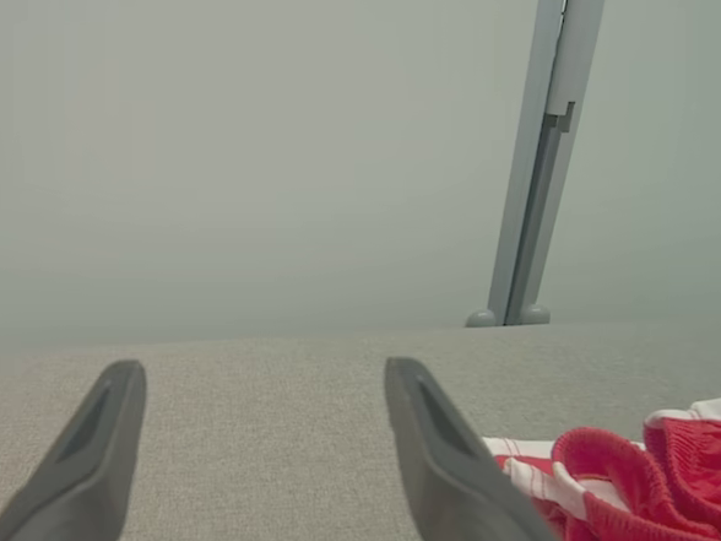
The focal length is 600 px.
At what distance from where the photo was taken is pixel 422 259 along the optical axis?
76.8 cm

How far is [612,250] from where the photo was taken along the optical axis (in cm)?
82.6

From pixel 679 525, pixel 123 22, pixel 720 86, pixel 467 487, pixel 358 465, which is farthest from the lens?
pixel 720 86

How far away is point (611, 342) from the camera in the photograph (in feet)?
1.61

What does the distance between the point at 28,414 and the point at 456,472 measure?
36.8 cm

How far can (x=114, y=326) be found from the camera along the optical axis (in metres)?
0.71

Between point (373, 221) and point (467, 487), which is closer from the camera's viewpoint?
point (467, 487)

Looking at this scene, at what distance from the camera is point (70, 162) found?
2.040ft

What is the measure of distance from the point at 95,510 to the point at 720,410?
0.30m

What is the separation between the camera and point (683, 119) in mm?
763

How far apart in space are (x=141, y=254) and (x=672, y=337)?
532mm

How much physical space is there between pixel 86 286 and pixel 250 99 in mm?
291

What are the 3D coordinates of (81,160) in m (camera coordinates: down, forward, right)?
(-0.120, 0.624, -0.302)

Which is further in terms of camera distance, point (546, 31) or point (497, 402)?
point (546, 31)

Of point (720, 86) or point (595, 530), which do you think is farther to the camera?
point (720, 86)

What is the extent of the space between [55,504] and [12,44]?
637 millimetres

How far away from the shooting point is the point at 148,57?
23.69 inches

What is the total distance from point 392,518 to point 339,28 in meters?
0.51

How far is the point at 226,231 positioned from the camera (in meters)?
0.69

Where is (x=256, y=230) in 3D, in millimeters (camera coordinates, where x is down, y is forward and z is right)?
(-47, 703, -122)

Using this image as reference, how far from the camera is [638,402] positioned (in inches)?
15.96

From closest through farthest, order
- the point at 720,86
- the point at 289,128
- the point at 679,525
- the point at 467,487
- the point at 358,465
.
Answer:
the point at 467,487 < the point at 679,525 < the point at 358,465 < the point at 289,128 < the point at 720,86

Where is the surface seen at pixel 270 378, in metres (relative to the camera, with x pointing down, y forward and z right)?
(0.075, 0.413, -0.063)
